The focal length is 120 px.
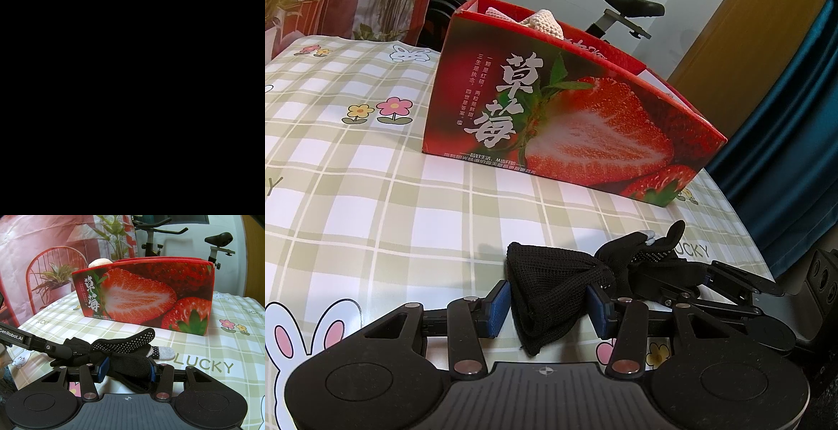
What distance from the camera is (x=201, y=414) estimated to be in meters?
0.037

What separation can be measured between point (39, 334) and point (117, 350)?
296 mm

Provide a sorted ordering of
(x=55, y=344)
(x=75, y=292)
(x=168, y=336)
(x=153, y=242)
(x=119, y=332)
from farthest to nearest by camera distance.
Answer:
1. (x=153, y=242)
2. (x=75, y=292)
3. (x=119, y=332)
4. (x=168, y=336)
5. (x=55, y=344)

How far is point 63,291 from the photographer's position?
65.0 centimetres

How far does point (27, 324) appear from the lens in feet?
1.291

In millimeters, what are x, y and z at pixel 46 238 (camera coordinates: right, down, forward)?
(-452, -517, 435)

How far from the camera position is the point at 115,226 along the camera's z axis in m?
0.702

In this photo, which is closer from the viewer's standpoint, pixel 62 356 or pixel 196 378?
pixel 196 378

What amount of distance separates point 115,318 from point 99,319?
0.051m

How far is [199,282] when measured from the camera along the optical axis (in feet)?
0.491

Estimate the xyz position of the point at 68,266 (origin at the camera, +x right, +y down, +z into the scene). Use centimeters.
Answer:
(-35.0, -38.4, 61.3)

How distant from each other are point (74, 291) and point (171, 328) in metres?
0.589

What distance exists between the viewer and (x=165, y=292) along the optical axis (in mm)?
188

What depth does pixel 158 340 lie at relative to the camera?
21.0cm

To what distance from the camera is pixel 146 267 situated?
0.178 meters

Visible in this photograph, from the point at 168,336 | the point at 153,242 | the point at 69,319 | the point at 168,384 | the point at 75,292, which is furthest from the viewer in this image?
the point at 153,242

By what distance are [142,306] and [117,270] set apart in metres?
0.083

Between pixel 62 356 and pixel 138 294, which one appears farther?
pixel 138 294

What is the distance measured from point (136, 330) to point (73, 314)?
0.230 meters

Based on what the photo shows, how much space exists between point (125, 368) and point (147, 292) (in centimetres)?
13.7

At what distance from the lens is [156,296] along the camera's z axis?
0.200 meters

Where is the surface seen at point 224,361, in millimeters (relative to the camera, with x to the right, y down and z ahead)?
(145, 46, 136)

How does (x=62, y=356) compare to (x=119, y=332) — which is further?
(x=119, y=332)
